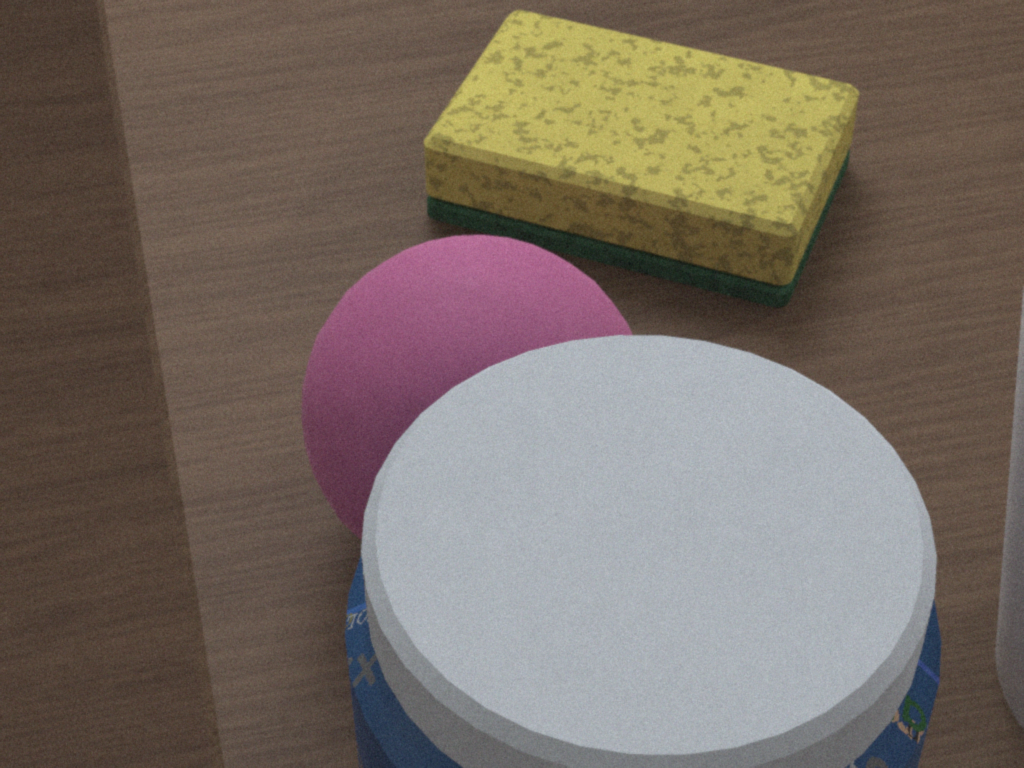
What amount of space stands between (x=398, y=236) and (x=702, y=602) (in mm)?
226

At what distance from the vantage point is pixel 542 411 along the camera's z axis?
276mm

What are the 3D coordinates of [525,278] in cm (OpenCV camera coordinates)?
(0.2, -1.9, 35.7)

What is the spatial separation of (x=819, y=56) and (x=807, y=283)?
3.46 inches

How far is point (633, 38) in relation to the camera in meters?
0.477

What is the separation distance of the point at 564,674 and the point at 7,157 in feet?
4.618

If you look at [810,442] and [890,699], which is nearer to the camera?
[890,699]

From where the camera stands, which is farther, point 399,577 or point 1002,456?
point 1002,456

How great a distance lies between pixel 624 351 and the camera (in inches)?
11.21

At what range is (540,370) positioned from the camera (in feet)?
0.925

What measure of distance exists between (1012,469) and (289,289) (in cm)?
18.2

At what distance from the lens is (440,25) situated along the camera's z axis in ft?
1.716

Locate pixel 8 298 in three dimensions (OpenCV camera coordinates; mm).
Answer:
(-373, -63, 1458)

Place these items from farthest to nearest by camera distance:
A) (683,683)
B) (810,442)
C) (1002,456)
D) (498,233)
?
(498,233) > (1002,456) > (810,442) > (683,683)

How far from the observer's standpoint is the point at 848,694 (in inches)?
9.54

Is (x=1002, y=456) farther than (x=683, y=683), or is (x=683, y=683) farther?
(x=1002, y=456)

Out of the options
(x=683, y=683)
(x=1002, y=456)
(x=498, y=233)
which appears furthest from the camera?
(x=498, y=233)

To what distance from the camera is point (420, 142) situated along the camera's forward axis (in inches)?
19.23

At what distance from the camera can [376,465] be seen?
351 mm

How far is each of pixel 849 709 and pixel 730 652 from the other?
0.016 meters

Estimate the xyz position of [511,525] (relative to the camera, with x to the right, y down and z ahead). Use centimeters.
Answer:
(0.0, 1.9, 26.2)

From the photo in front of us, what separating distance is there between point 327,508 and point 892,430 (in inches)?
4.76

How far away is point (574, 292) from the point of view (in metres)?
0.361
